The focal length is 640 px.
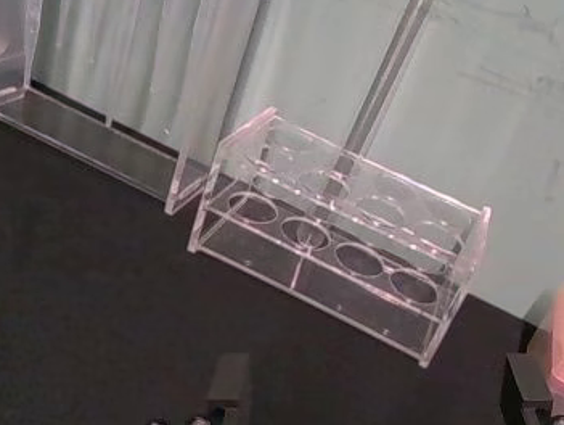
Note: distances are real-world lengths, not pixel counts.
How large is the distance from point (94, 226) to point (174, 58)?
137mm

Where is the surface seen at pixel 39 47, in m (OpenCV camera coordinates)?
(-0.174, -0.119, 0.468)

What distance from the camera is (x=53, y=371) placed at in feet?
0.94

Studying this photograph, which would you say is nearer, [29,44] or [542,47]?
[542,47]

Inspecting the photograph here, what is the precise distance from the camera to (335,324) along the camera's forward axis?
0.36 meters

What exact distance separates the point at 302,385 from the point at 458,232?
0.519 feet

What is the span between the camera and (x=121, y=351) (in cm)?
30.5

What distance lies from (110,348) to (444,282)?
0.22 metres

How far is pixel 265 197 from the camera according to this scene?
16.58 inches

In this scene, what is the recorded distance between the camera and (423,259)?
0.43 m

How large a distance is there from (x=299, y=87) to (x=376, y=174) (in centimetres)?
7.8

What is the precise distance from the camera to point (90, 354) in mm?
299

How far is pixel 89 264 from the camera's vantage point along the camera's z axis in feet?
1.13

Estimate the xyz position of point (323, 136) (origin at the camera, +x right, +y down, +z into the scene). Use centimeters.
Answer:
(2.9, -5.2, 42.4)

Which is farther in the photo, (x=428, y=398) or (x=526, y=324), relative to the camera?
(x=526, y=324)

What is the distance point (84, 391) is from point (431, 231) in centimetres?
23.6

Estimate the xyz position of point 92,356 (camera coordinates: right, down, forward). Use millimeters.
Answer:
(-84, 64, 298)

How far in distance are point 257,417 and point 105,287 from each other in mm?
104

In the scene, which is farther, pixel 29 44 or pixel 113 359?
pixel 29 44

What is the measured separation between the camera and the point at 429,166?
0.41m

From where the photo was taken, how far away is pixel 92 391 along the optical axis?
0.929 feet
